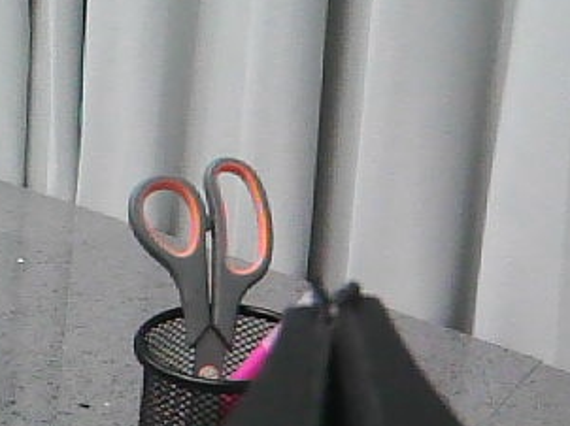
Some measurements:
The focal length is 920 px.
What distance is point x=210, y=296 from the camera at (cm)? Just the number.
50.5
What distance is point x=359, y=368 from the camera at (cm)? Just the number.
9.5
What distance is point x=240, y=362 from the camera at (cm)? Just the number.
50.0
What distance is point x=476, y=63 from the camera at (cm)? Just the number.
71.8
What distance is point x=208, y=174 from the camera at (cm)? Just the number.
51.9
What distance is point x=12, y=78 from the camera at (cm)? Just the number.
97.0
